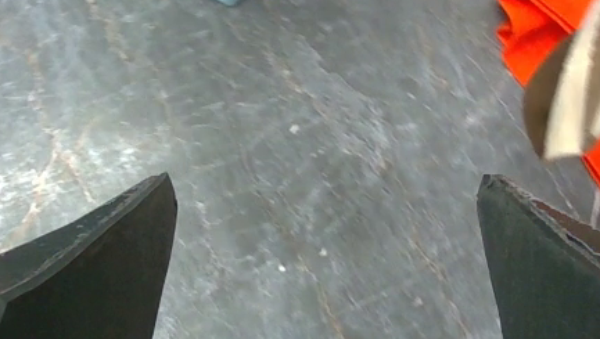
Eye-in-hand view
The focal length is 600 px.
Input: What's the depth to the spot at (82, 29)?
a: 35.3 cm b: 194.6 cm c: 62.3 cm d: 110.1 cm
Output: a: 35.3 cm
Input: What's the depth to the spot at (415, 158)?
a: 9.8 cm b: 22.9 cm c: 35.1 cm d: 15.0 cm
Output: c: 35.1 cm
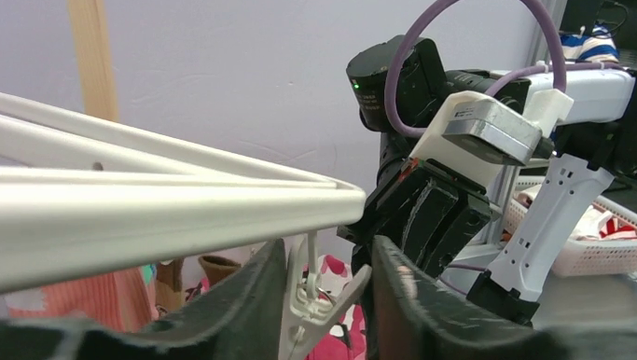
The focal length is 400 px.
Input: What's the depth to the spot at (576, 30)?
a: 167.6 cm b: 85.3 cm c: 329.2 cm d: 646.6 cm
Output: b: 85.3 cm
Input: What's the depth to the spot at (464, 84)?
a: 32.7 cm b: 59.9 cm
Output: a: 32.7 cm
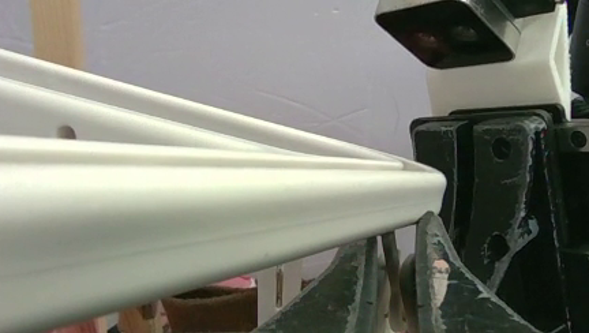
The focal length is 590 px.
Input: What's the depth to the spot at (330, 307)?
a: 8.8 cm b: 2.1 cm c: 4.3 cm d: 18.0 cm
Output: a: 8.8 cm
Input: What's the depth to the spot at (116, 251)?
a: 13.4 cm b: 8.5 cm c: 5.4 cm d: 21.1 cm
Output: b: 8.5 cm
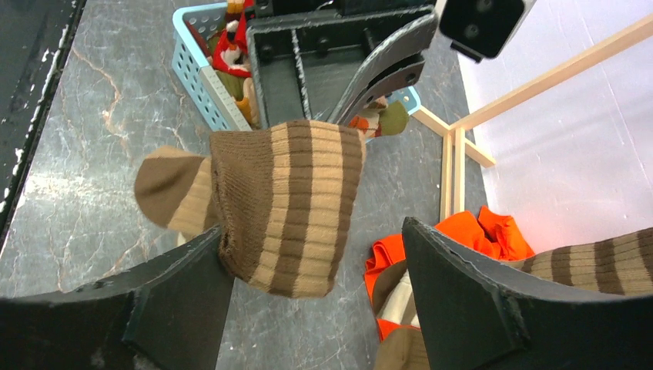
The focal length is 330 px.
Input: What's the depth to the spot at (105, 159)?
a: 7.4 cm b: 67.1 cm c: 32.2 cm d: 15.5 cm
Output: c: 32.2 cm
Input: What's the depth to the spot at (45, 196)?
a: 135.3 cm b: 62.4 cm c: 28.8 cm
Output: c: 28.8 cm
